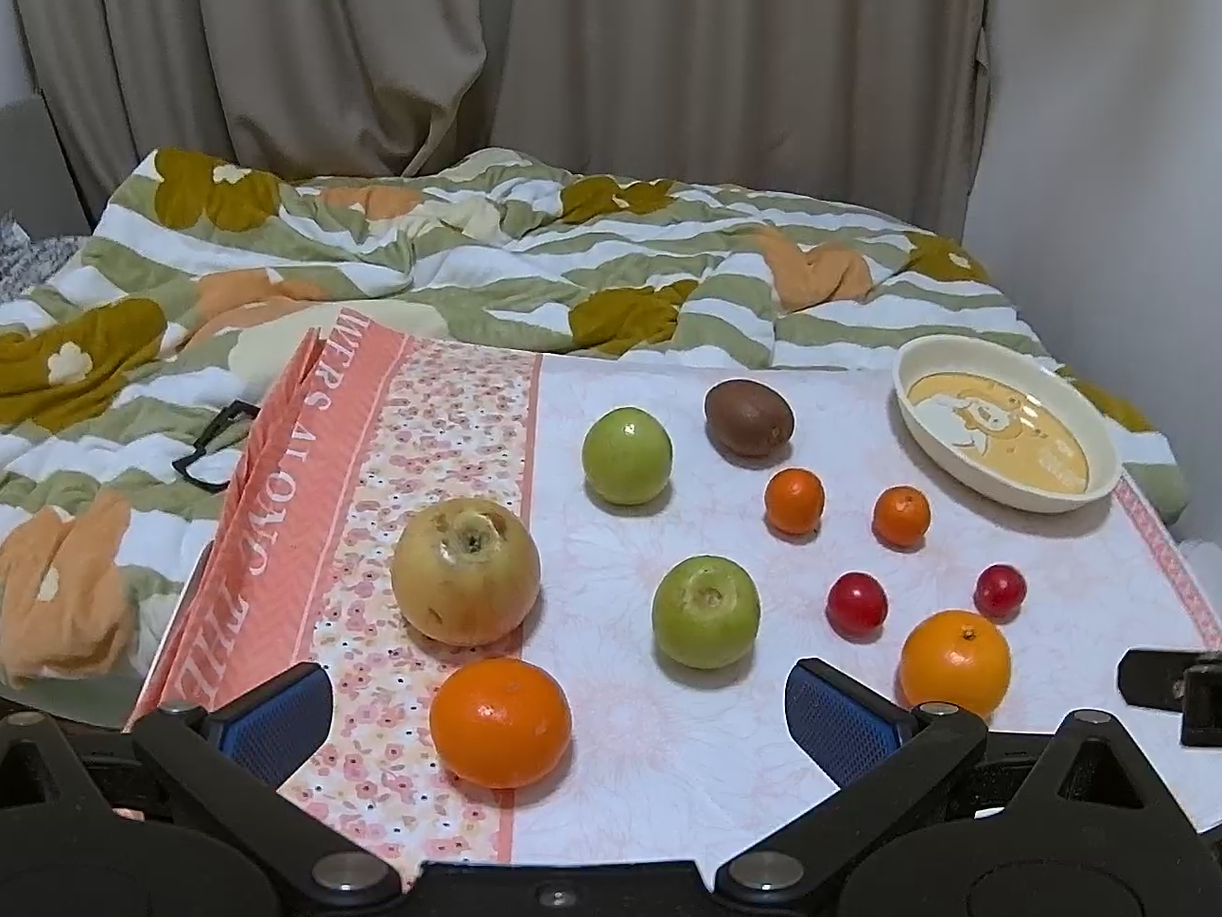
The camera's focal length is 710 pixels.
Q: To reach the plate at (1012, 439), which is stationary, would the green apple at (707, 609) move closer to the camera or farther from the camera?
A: Farther.
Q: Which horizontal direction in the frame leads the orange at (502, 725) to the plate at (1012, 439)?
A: Right.
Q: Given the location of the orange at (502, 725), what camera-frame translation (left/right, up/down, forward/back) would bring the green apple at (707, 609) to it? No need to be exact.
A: Left by 89mm, down by 40mm, back by 39mm.
